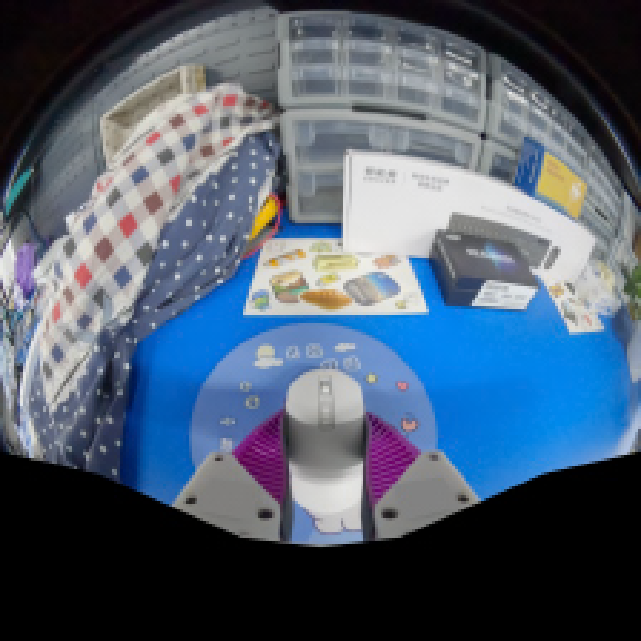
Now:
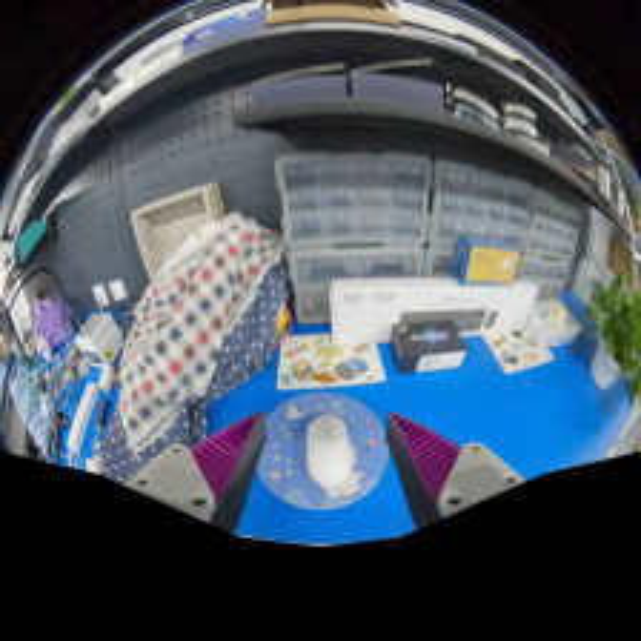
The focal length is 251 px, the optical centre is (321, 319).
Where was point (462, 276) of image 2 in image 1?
[531, 184]
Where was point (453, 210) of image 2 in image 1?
[515, 107]
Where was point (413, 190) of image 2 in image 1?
[467, 68]
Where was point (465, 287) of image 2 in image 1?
[534, 200]
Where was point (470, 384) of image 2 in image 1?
[538, 339]
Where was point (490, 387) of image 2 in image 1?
[557, 348]
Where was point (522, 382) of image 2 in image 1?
[585, 348]
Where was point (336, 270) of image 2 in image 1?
[355, 141]
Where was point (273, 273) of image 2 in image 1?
[257, 143]
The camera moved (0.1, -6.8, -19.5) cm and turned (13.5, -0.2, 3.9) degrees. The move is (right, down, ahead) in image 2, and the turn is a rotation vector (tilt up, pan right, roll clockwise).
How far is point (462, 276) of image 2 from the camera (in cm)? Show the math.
Match in image 1: (531, 184)
Lens distortion: too large to triangulate
Estimated depth ~ 44.2 cm
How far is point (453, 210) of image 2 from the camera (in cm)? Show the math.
Match in image 1: (515, 107)
Lens distortion: too large to triangulate
Estimated depth ~ 41.3 cm
